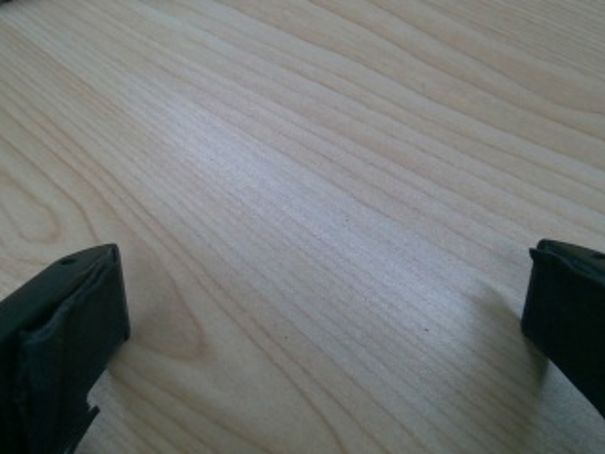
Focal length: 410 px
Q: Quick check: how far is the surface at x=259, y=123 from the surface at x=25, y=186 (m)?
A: Somewhere around 0.067 metres.
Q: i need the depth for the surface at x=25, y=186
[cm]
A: The depth is 10.9 centimetres.
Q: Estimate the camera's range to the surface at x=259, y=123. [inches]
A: Roughly 4.8 inches from the viewpoint.
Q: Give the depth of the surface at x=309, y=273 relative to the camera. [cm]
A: Approximately 10.1 centimetres.
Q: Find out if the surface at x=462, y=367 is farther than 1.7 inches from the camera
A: yes
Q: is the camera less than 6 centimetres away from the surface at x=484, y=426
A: no
